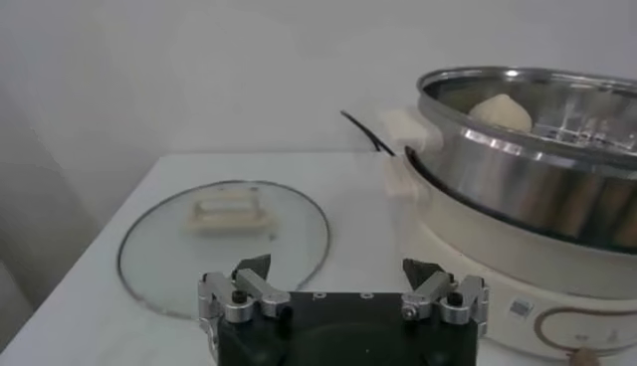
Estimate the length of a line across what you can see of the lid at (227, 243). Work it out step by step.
Physical span ~ 26.8 cm
Edges: (120, 275), (324, 215)
Span in pixels = sqrt((324 - 120)**2 + (275 - 215)**2) = 213 px
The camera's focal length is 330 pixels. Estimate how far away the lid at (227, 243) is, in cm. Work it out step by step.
Depth = focal length * physical span / span in pixels = 330 * 26.8 / 213 = 41.5 cm
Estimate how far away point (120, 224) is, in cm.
46.3
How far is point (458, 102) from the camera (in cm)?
41.7
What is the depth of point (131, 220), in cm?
47.2
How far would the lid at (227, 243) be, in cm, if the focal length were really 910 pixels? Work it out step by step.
Depth = focal length * physical span / span in pixels = 910 * 26.8 / 213 = 114.5 cm
